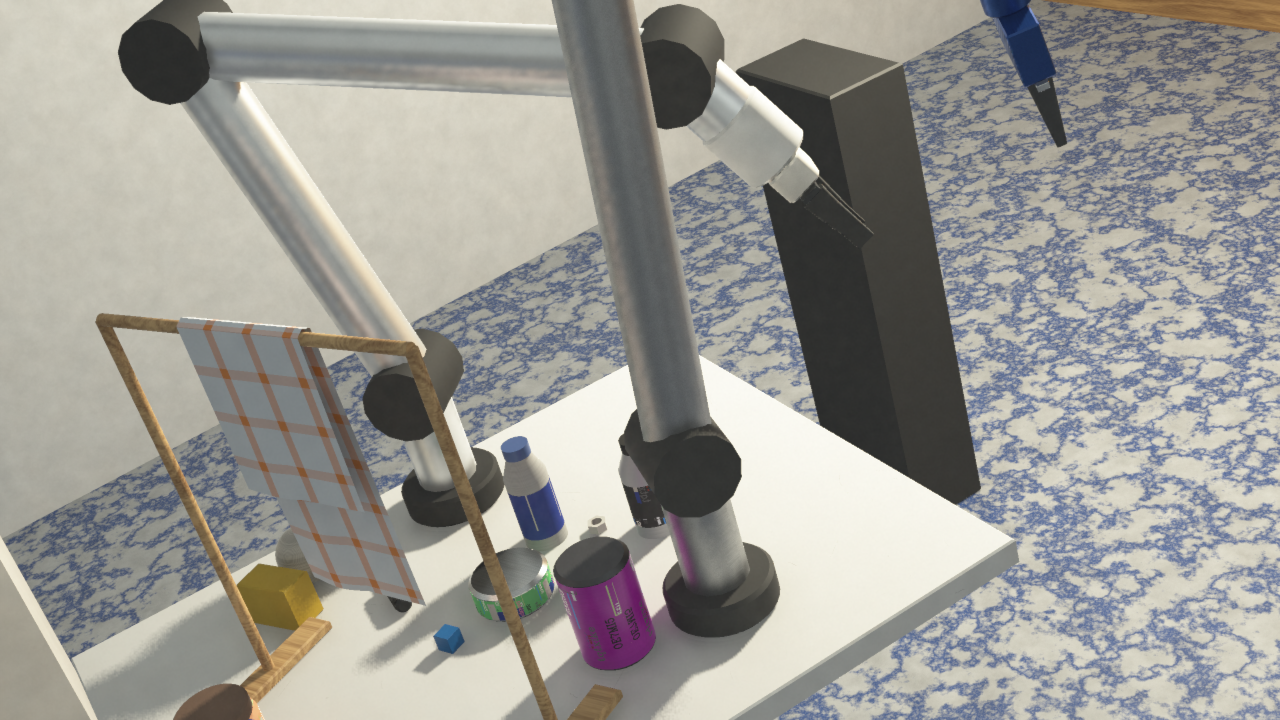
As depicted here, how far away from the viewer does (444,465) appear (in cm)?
178.9

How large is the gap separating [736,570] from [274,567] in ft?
1.737

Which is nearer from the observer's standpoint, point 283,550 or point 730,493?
point 730,493

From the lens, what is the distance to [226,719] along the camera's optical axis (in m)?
1.444

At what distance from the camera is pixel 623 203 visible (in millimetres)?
1323

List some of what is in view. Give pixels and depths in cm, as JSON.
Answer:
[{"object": "can", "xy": [521, 580], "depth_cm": 161.7}, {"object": "nut", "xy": [597, 525], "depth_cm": 171.1}]

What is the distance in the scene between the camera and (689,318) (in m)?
1.397

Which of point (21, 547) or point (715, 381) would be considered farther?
point (21, 547)

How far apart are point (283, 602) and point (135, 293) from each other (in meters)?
2.535

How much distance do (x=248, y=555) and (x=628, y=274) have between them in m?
2.497

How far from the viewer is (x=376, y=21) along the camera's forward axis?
5.066 ft

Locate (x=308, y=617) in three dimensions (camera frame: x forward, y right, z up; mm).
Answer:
(1704, -355, -276)

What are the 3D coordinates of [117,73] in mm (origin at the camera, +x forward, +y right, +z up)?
(3836, -1260, 691)

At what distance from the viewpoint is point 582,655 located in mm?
1528

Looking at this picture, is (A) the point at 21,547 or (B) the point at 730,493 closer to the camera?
(B) the point at 730,493

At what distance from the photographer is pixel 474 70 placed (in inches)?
59.61

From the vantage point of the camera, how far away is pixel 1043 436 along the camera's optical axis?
3.243 m

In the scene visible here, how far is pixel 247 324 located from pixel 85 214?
2.786 m
